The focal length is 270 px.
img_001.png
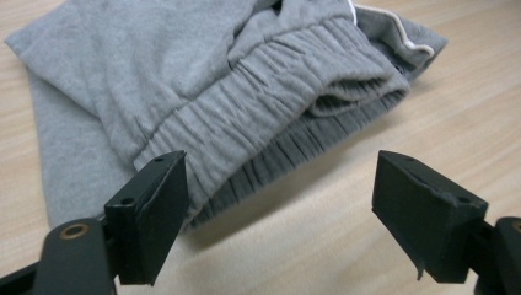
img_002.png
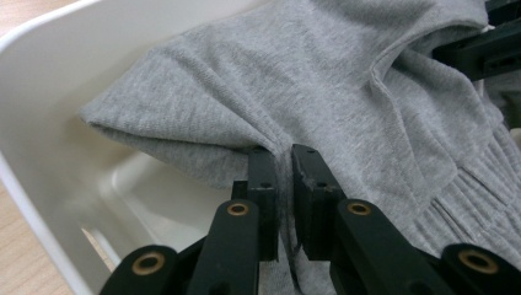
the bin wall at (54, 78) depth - 91 mm
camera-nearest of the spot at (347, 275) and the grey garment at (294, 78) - the spot at (347, 275)
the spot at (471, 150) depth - 144 mm
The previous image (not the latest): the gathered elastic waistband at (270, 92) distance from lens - 107 mm
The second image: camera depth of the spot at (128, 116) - 94 mm
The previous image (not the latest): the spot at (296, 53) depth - 117 mm
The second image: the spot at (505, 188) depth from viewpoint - 139 mm
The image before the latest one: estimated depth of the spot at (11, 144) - 144 mm
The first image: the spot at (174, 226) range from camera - 79 mm
